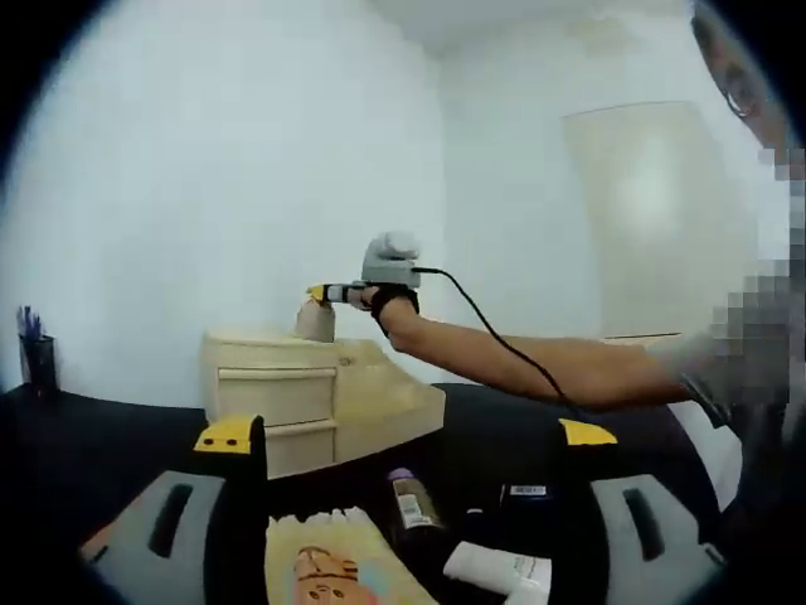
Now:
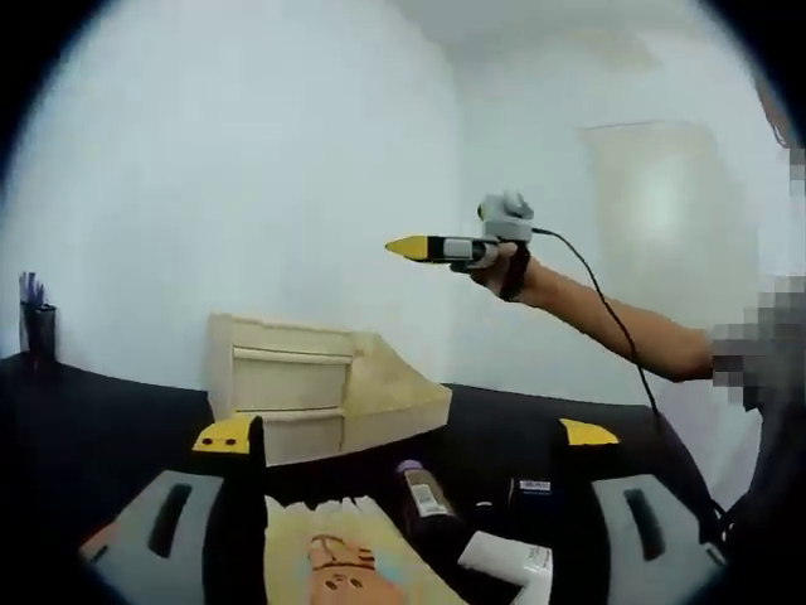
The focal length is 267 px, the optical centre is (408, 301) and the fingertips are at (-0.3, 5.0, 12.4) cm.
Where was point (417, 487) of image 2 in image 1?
[404, 497]
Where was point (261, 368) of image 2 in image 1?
[249, 384]
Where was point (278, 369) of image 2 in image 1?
[267, 385]
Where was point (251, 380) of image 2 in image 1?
[238, 397]
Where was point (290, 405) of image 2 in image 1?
[280, 420]
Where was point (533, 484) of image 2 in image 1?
[526, 489]
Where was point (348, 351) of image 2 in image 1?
[333, 362]
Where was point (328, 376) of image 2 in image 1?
[315, 389]
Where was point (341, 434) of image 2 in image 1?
[333, 445]
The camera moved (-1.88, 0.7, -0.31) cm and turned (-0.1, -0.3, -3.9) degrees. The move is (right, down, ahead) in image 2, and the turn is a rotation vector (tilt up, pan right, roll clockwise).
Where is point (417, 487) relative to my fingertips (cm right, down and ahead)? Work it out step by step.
Same point in image 1: (404, 497)
Lens distortion: too large to triangulate
Depth by eye ≈ 16.7 cm
Right of the camera ≈ 0.7 cm
Down from the camera ≈ 14.0 cm
Offset = (right, down, depth) - fingertips = (0.7, 14.0, 16.7) - (-0.3, 5.0, 12.4) = (1.0, 9.0, 4.3) cm
Would the fingertips close on that exact spot? no
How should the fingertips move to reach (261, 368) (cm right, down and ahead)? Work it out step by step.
Same point in image 1: (249, 384)
Lens distortion: too large to triangulate
Depth by eye ≈ 20.5 cm
Right of the camera ≈ -13.0 cm
Down from the camera ≈ 5.9 cm
Offset = (right, down, depth) - fingertips = (-13.0, 5.9, 20.5) - (-0.3, 5.0, 12.4) = (-12.7, 0.9, 8.1) cm
Would the fingertips close on that exact spot? no
